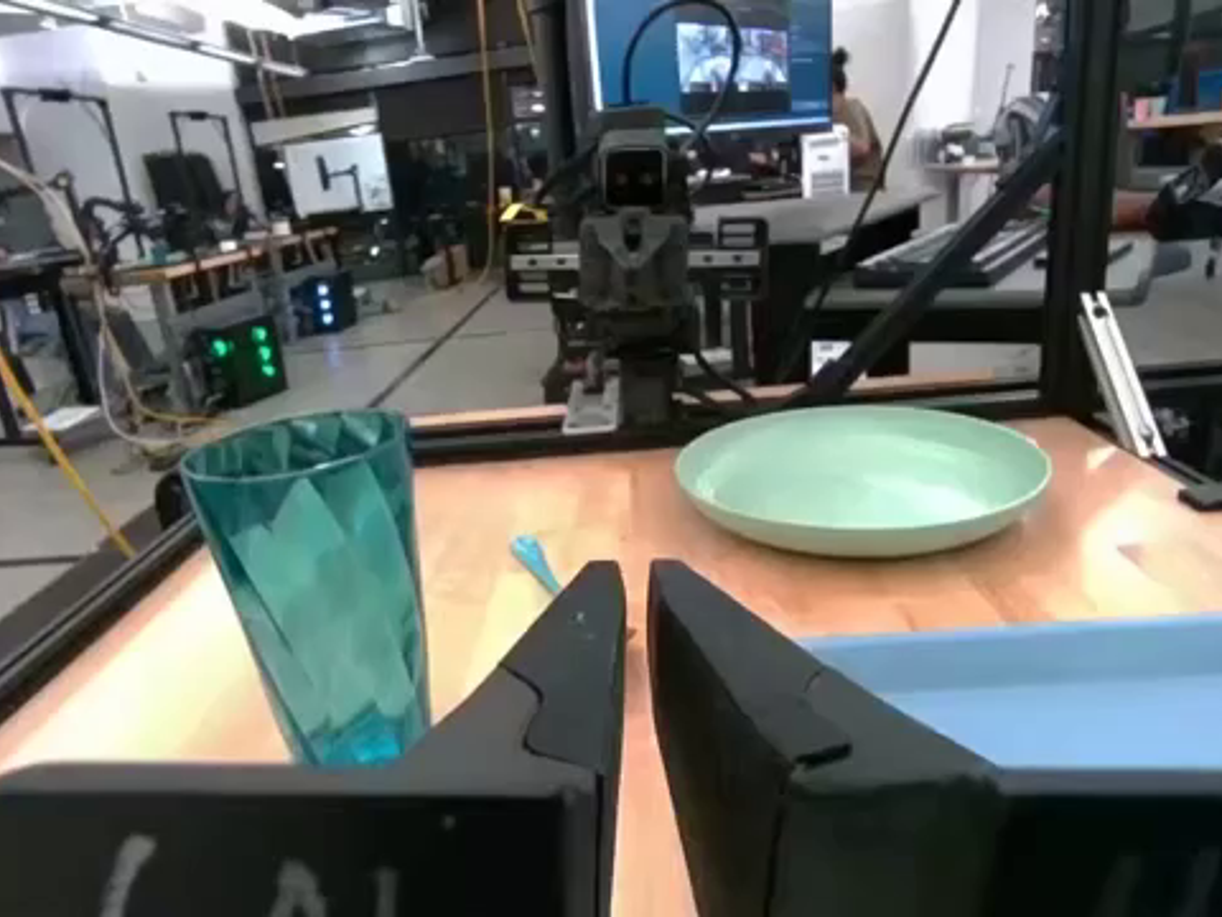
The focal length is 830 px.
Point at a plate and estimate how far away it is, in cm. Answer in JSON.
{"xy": [838, 482], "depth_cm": 62.7}
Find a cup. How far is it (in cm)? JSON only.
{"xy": [334, 548], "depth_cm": 31.1}
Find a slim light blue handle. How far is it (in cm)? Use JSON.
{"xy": [528, 548], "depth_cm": 57.7}
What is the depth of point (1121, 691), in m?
0.367
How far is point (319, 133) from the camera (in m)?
5.572
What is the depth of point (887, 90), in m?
4.621
